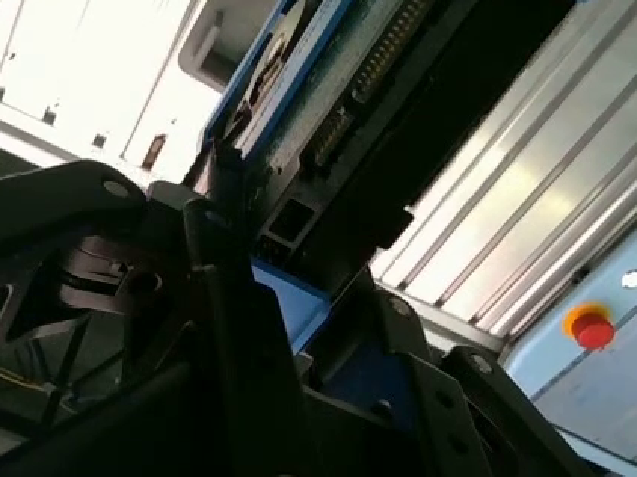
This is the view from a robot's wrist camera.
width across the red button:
3.0cm
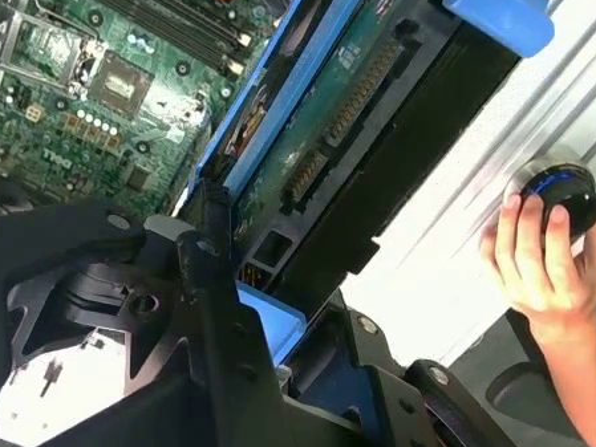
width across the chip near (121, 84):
4.0cm
